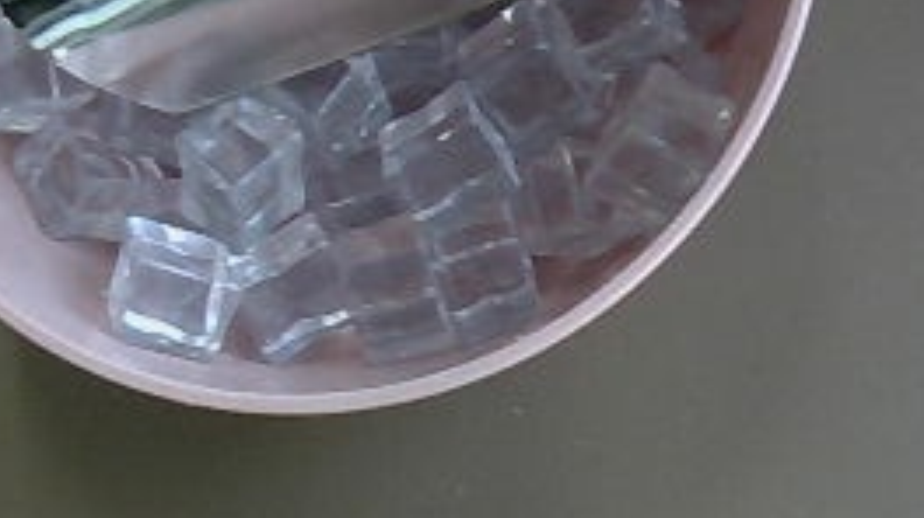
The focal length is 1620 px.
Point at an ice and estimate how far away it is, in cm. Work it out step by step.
Location: (173, 299)
Edge pixels: (117, 271), (233, 310)
Span in the image = √((233 − 117)² + (310 − 271)²) = 122 px
True span ≈ 2.5 cm
Depth = focal length × true span / span in the image = 1620 × 2.5 / 122 = 33.2 cm
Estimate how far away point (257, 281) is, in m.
0.35
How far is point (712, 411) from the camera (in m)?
0.39
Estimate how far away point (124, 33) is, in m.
0.32
